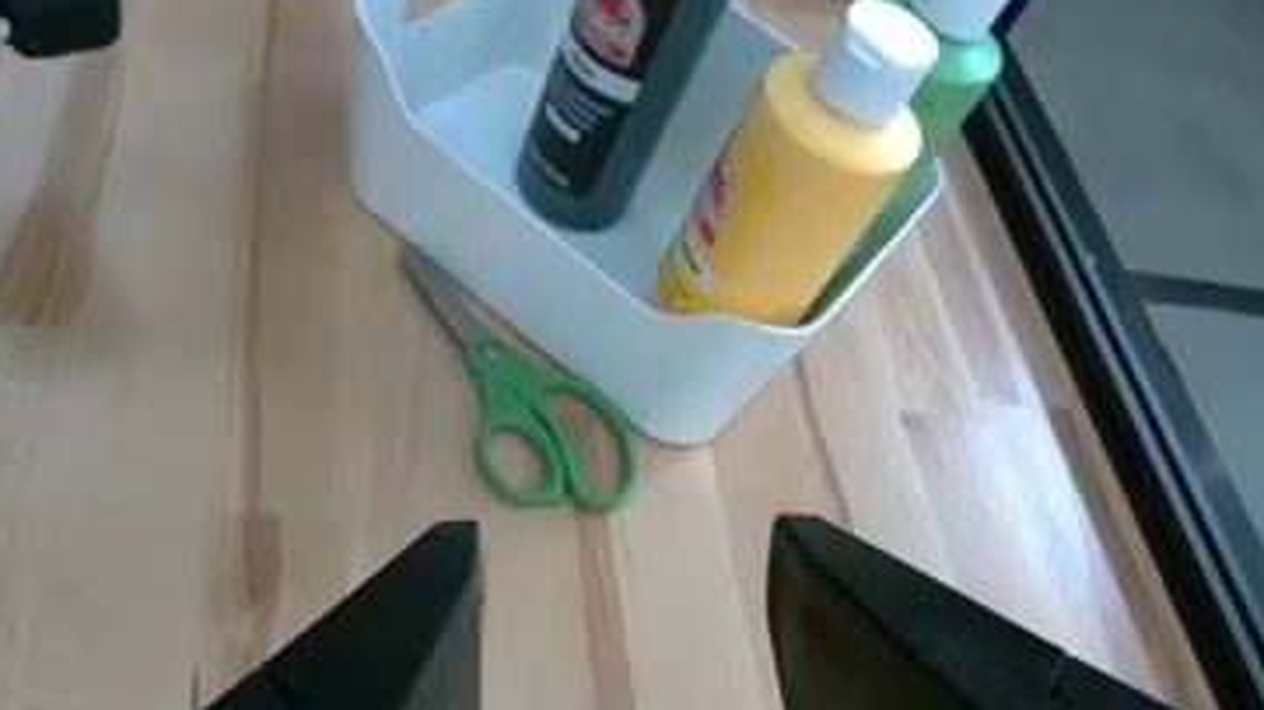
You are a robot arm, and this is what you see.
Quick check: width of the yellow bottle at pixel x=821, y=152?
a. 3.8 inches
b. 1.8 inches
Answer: b
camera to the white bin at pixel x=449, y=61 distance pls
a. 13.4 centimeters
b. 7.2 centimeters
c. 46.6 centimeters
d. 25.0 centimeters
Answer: c
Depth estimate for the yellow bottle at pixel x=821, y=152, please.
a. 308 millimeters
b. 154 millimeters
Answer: a
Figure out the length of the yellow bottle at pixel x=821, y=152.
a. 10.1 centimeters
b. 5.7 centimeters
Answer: a
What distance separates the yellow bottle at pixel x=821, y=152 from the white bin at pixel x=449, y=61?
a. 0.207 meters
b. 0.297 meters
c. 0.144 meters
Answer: a
